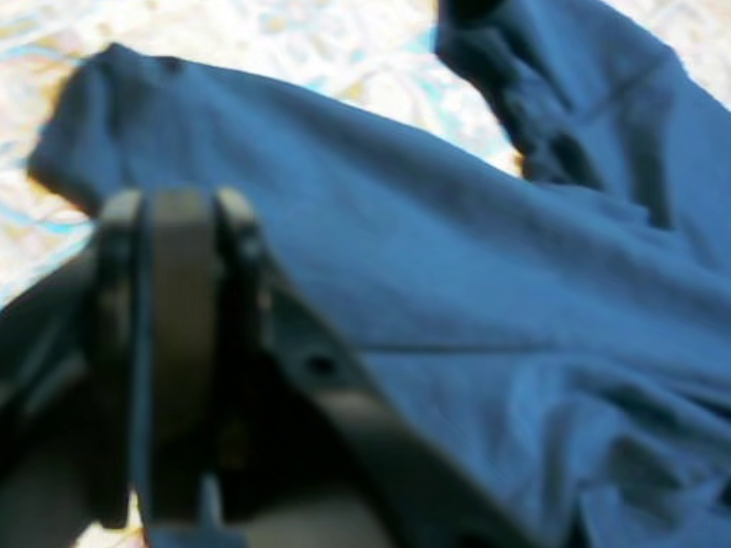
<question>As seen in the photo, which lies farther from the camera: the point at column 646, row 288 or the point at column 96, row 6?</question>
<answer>the point at column 646, row 288</answer>
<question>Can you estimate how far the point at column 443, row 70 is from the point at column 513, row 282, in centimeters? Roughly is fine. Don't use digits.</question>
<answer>fourteen centimetres</answer>
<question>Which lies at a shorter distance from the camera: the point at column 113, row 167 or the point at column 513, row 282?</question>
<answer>the point at column 113, row 167</answer>
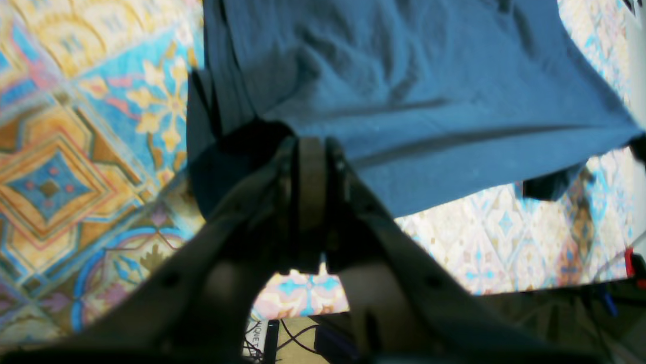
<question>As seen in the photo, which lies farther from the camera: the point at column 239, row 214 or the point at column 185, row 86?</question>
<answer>the point at column 185, row 86</answer>
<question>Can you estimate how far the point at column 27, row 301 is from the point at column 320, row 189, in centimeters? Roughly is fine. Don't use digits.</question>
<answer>twenty centimetres</answer>
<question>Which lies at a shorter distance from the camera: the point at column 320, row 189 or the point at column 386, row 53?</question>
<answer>the point at column 320, row 189</answer>
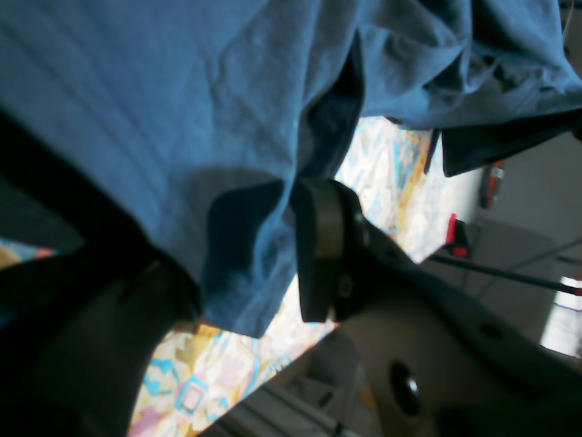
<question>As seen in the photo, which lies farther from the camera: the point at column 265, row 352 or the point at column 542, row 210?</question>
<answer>the point at column 542, row 210</answer>
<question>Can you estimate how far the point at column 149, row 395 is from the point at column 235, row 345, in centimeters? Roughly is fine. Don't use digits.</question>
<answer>four centimetres</answer>
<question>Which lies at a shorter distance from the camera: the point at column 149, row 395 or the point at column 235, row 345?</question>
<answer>the point at column 149, row 395</answer>
